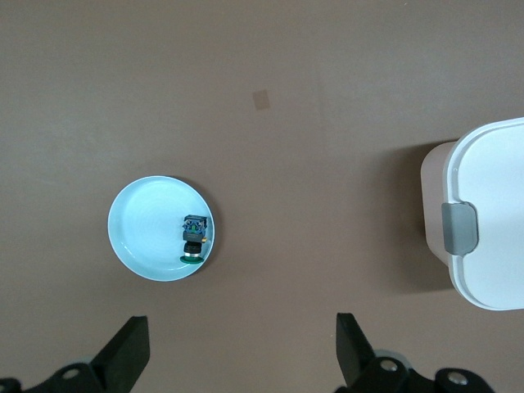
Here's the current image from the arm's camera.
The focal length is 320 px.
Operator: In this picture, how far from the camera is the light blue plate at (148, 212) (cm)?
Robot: 55.3 centimetres.
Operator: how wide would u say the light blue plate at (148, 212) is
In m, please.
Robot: 0.185 metres.
